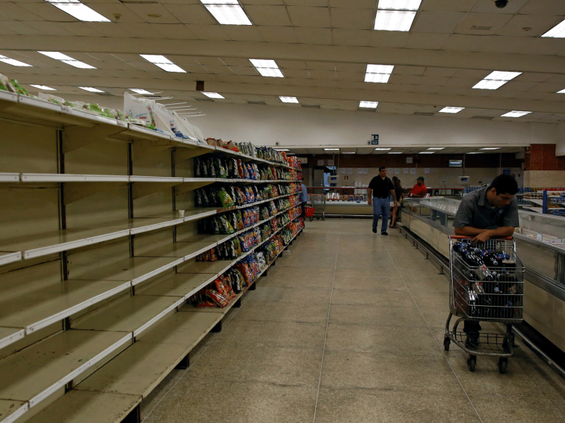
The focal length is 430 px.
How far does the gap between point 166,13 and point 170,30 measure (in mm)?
718

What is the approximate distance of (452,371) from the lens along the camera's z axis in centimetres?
312

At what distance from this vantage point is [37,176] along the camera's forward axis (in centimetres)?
173

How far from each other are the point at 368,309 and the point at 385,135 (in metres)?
10.6

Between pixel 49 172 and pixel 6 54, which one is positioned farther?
pixel 6 54

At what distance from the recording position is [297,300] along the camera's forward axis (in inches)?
196

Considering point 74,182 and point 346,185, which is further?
point 346,185

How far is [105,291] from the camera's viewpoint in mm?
2298

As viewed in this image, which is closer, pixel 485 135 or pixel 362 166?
pixel 485 135

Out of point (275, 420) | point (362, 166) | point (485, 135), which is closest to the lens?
point (275, 420)

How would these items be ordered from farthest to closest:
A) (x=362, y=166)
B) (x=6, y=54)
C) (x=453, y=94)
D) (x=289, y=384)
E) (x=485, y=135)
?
(x=362, y=166), (x=485, y=135), (x=453, y=94), (x=6, y=54), (x=289, y=384)

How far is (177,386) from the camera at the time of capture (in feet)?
9.30

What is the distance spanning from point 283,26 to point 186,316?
485cm

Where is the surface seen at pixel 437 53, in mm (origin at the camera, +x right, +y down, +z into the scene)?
(2614, -2685, 7379)

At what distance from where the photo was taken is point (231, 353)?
339 centimetres

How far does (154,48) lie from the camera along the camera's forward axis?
7.65 metres

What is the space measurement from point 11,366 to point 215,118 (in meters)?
13.1

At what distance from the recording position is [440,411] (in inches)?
101

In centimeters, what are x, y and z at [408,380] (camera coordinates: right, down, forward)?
(87, 117, 296)

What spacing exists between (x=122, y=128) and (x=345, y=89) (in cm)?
947

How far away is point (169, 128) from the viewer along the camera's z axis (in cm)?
347

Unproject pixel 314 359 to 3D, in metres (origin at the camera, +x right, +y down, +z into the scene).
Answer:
(0.24, 1.15, 3.32)

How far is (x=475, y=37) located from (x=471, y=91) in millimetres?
3727
